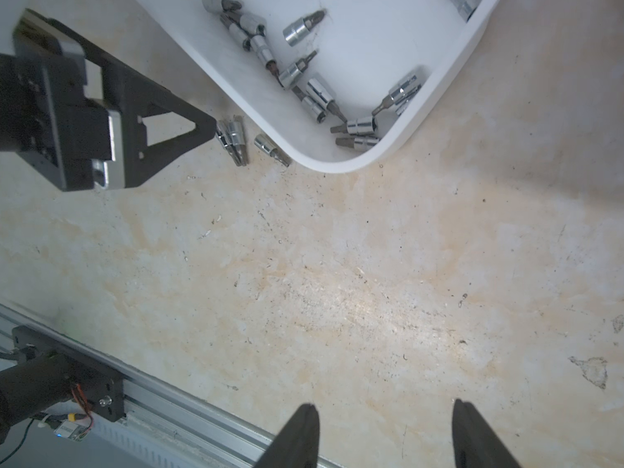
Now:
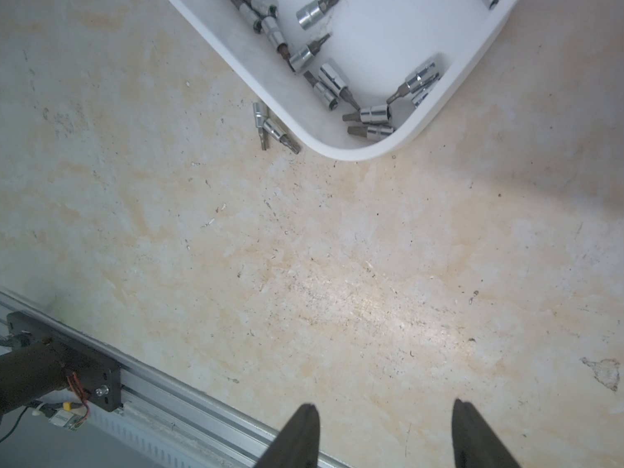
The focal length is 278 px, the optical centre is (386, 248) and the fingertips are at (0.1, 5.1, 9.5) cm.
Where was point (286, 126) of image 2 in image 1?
[274, 142]
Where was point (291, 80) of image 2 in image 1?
[280, 96]
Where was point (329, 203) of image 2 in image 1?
[320, 212]
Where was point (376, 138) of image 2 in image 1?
[363, 149]
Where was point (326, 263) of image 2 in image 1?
[319, 271]
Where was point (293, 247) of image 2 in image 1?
[287, 255]
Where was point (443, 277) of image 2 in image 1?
[432, 281]
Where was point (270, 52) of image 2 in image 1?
[259, 70]
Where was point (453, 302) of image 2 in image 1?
[443, 305]
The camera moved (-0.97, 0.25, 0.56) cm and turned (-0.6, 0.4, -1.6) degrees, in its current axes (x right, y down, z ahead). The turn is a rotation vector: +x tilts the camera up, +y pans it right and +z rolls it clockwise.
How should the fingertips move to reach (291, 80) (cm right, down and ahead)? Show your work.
Match in image 1: (280, 96)
Lens distortion: small
Without the rotation = (280, 96) rotated by (0.6, -0.4, 1.6) degrees = (282, 89)
Shift in x = 282 - 291 = -9 px, too small to triangulate
Depth ≈ 20.3 cm
Right of the camera ≈ -7.0 cm
Down from the camera ≈ -11.4 cm
From the fingertips = (right, down, depth) - fingertips = (-7.0, -11.4, 20.3) - (0.1, 5.1, 9.5) = (-7.1, -16.5, 10.8) cm
Between the fingers? no
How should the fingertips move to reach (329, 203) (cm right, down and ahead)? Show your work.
Match in image 1: (320, 212)
Lens distortion: small
Without the rotation = (320, 212) rotated by (0.6, -0.4, 1.6) degrees = (319, 207)
Shift in x = 319 - 329 = -10 px
Pixels from centre = 319 - 386 = -67 px
Depth = (focal length · move right - pixels from centre · move ahead) / shift = (278 · (-0.97) - (-67) · 0.56) / (-10) = (-269.66 - (-37.52)) / (-10) = -232.14 / (-10) = 23.2 cm
Right of the camera ≈ -4.8 cm
Down from the camera ≈ -3.5 cm
From the fingertips = (right, down, depth) - fingertips = (-4.8, -3.5, 23.2) - (0.1, 5.1, 9.5) = (-4.9, -8.6, 13.7) cm
Between the fingers? no
